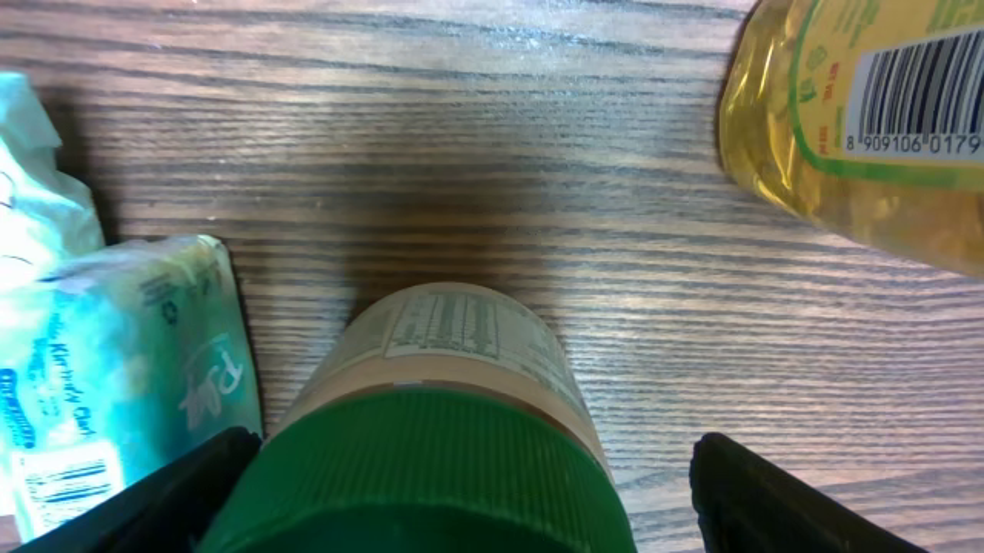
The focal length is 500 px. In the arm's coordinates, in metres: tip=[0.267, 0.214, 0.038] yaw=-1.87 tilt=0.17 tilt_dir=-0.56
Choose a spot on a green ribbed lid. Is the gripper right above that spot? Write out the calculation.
Green ribbed lid: at (446, 460)
Spot straight below the gripper: (480, 354)
Error right in the picture ≈ -0.006 m
Error up in the picture ≈ 0.019 m (measured parallel to the ground, though from here the point appears below the landing spot)
Picture right, in the arm's axes = (cos(yaw), sin(yaw)) = (cos(-1.87), sin(-1.87)) = (-0.295, -0.956)
Picture up, in the arm's axes = (-sin(yaw), cos(yaw)) = (0.956, -0.295)
Move = error right × picture right + error up × picture up = -0.006 × (-0.295, -0.956) + 0.019 × (0.956, -0.295) = (0.020, 0.000) m
New position = tip + move = (0.267, 0.214) + (0.020, 0.000) = (0.287, 0.214) m
Distance to move = √(0.020² + 0.000²) = 0.02000 m
Lined up (within 0.02 m)? 0.02000 ≥ 0.02, so no
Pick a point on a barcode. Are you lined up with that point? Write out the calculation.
Barcode: at (861, 125)
Spot straight below the gripper: (480, 354)
Error right in the picture ≈ 0.061 m
Error up in the picture ≈ 0.061 m
Picture right, in the arm's axes = (cos(yaw), sin(yaw)) = (cos(-1.87), sin(-1.87)) = (-0.295, -0.956)
Picture up, in the arm's axes = (-sin(yaw), cos(yaw)) = (0.956, -0.295)
Move = error right × picture right + error up × picture up = 0.061 × (-0.295, -0.956) + 0.061 × (0.956, -0.295) = (0.040, -0.076) m
New position = tip + move = (0.267, 0.214) + (0.040, -0.076) = (0.307, 0.138) m
Distance to move = √(0.040² + (-0.076)²) = 0.086 m
Lined up (within 0.02 m)? 0.086 ≥ 0.02, so no
